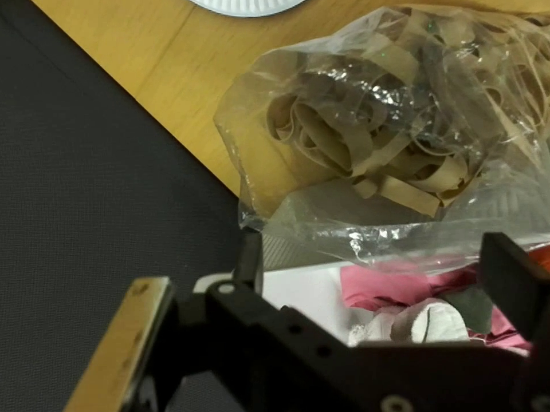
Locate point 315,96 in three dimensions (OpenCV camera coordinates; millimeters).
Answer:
(20, -52, 200)

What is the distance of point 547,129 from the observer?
250 millimetres

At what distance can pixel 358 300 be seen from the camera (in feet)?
1.75

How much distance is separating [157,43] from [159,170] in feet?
0.52

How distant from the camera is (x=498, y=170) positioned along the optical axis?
0.20 meters

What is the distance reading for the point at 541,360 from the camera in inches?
3.00

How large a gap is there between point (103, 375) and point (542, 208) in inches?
8.86

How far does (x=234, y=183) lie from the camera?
551mm

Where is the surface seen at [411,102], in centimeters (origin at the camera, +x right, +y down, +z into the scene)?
(6.4, -4.8, 19.2)

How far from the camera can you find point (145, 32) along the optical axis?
18.02 inches

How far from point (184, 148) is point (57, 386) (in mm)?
297

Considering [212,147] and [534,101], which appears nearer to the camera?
[534,101]

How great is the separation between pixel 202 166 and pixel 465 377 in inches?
19.89

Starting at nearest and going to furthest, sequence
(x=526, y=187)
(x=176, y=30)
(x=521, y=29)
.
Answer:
(x=526, y=187) → (x=521, y=29) → (x=176, y=30)

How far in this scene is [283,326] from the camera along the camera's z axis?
0.09m

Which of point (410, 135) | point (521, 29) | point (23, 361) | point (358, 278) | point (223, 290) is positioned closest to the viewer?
point (223, 290)

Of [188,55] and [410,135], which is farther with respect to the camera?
[188,55]

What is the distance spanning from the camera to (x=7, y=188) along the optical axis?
43.9cm

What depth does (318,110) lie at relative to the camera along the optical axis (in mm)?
204

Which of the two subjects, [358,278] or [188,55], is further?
[358,278]

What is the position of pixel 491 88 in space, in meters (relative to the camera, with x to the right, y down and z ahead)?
(0.108, -0.059, 0.204)

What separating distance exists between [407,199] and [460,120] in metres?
0.05

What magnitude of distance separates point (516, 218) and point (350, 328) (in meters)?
0.36
